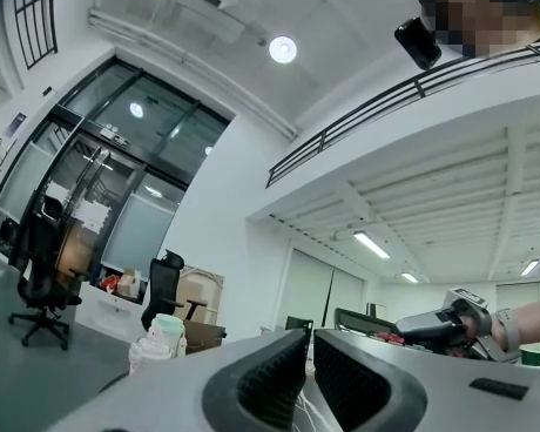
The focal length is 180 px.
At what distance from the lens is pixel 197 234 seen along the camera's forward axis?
2991 millimetres

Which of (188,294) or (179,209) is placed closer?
(188,294)

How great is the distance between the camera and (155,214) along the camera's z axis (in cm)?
294.0

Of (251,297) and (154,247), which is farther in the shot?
(251,297)

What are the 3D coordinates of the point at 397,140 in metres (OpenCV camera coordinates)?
(1.015, -0.682, 1.208)

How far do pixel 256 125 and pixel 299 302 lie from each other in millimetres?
4311

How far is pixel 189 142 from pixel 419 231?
4763 mm

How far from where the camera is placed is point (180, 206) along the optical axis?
9.813 feet

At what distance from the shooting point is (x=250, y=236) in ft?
11.32

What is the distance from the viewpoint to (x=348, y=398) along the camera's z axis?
0.05 m

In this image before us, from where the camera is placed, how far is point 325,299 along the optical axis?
4154 mm

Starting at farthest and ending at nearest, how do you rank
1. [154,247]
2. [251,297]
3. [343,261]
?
1. [343,261]
2. [251,297]
3. [154,247]

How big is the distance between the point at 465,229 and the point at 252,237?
3.91 metres

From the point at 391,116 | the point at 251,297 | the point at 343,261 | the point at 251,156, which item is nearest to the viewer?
the point at 391,116

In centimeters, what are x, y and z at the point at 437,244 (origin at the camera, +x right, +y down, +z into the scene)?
(329.1, 46.5, 251.2)

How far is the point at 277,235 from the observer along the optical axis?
12.386ft

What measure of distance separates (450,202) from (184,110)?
5167 millimetres

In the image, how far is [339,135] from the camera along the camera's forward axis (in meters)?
2.33

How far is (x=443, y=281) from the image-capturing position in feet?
12.28

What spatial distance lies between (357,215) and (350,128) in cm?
137.9

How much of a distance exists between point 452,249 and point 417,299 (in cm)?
244.0

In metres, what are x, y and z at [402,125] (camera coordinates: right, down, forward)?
(1.094, -0.857, 1.227)

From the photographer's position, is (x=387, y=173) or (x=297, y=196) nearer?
(x=387, y=173)
